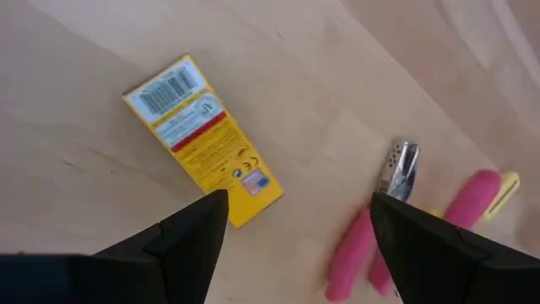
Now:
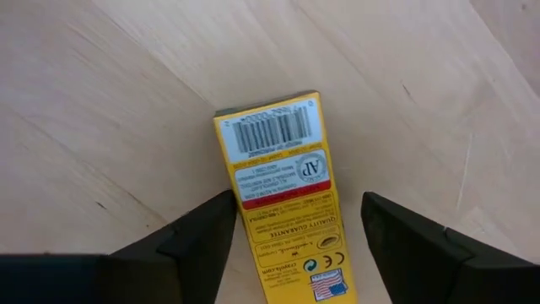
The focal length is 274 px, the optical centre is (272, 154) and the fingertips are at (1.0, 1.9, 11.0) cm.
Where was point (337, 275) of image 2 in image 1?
[258, 173]
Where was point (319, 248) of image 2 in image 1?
[237, 159]
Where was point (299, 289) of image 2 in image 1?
[237, 192]
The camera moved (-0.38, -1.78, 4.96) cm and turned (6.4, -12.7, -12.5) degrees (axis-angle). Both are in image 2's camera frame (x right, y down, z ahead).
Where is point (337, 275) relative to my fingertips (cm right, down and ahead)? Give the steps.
Match in image 1: (258, 173)
Lens distortion: small
Without the rotation = (258, 173) rotated by (-6.4, 12.7, 12.5) degrees = (312, 208)
Parallax in y = 208 - 275 = -67 px
Pixels from centre = 208 - 154 = 54 px
Depth = (focal length * move down - pixels from centre * move ahead) / parallax = (274 * (-1.78) - 54 * 4.96) / (-67) = (-487.72 - 267.84) / (-67) = -755.56 / (-67) = 11.3 cm
Right of the camera = (x - centre x) * depth / focal length = (337 - 272) * 11.3 / 274 = 2.7 cm
Down from the camera = (y - centre y) * depth / focal length = (275 - 154) * 11.3 / 274 = 5.0 cm
From the fingertips = (right, down, depth) - fingertips = (2.7, 5.0, 11.3) - (1.0, 1.9, 11.0) = (1.7, 3.1, 0.3) cm
Would the fingertips close on that exact spot? no
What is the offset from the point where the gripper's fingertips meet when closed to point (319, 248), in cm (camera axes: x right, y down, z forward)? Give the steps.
Match in image 1: (237, 159)
Lens distortion: small
Without the rotation = (237, 159) rotated by (-6.4, 12.7, 12.5) degrees = (294, 188)
Parallax in y = 188 - 248 = -60 px
Pixels from centre = 188 - 154 = 34 px
Depth = (focal length * move down - pixels from centre * move ahead) / parallax = (274 * (-1.78) - 34 * 4.96) / (-60) = (-487.72 - 168.64) / (-60) = -656.36 / (-60) = 10.9 cm
Right of the camera = (x - centre x) * depth / focal length = (319 - 272) * 10.9 / 274 = 1.9 cm
Down from the camera = (y - centre y) * depth / focal length = (248 - 154) * 10.9 / 274 = 3.7 cm
From the fingertips = (right, down, depth) - fingertips = (1.9, 3.7, 10.9) - (1.0, 1.9, 11.0) = (0.9, 1.8, -0.1) cm
Would the fingertips close on that exact spot? maybe
